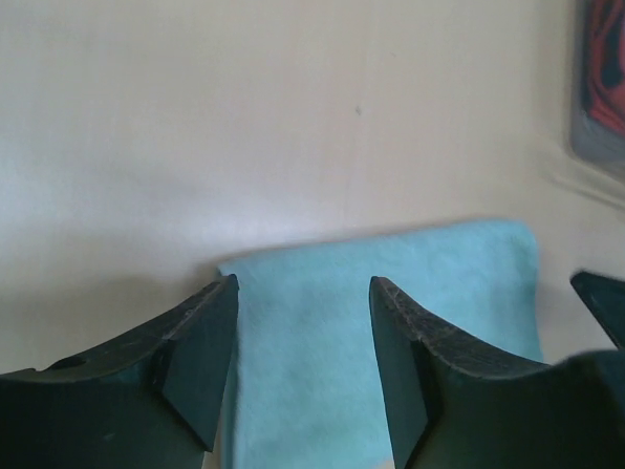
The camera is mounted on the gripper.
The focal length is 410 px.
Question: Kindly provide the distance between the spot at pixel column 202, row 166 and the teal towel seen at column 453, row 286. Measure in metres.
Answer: 0.181 metres

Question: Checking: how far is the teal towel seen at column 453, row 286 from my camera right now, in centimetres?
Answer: 27.7 centimetres

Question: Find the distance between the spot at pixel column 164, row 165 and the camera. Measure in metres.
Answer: 0.185 metres

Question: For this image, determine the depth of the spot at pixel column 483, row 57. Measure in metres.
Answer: 0.325 metres

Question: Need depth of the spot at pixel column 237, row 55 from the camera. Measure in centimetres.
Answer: 20.6 centimetres

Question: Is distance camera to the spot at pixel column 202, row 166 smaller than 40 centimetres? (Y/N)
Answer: Y

